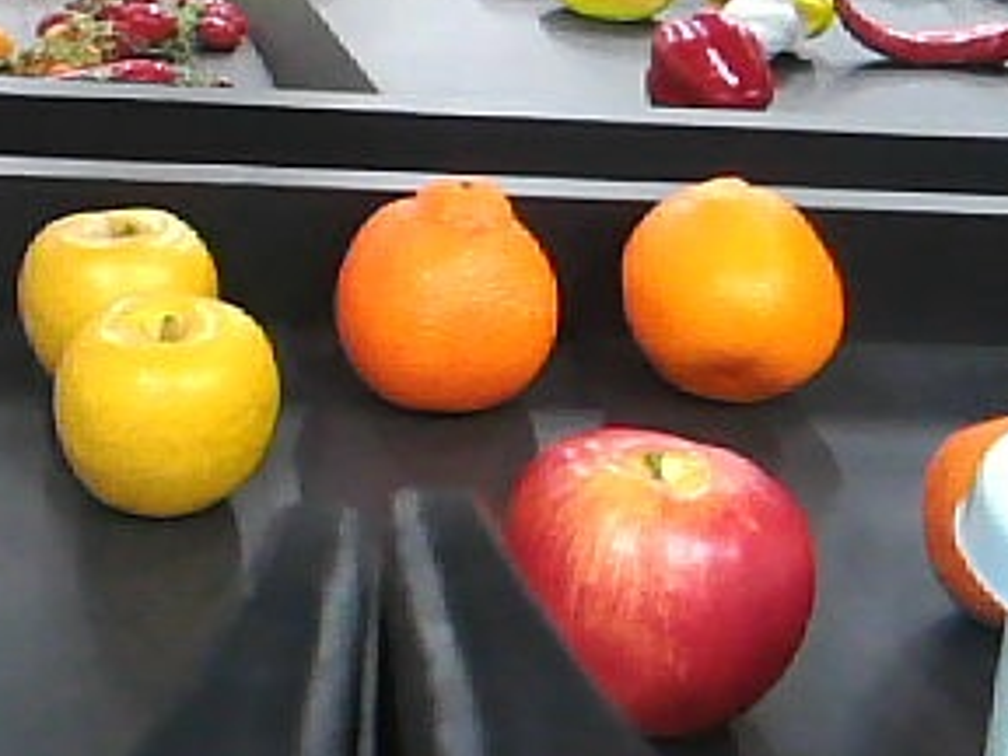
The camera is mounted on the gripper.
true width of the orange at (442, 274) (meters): 0.092
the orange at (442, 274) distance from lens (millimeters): 702
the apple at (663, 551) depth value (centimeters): 51.3
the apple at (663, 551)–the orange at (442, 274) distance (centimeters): 21.1
